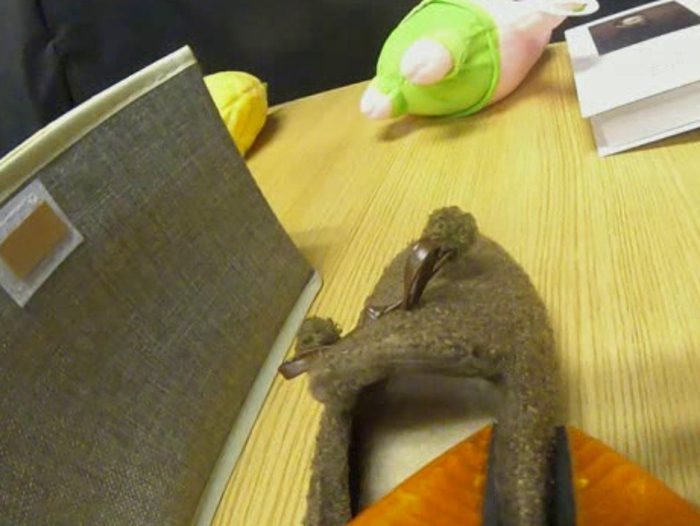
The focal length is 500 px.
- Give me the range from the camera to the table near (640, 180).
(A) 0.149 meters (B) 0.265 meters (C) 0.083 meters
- (B) 0.265 meters
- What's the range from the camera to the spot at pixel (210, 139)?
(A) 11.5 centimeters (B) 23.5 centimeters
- (B) 23.5 centimeters
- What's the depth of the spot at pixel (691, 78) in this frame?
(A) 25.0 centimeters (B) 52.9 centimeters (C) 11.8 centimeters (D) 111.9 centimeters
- (A) 25.0 centimeters
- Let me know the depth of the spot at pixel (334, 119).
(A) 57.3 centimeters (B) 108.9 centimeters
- (A) 57.3 centimeters
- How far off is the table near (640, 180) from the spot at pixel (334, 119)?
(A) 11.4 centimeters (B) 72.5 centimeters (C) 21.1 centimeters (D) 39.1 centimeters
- (D) 39.1 centimeters
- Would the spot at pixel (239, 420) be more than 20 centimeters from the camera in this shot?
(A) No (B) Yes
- (B) Yes
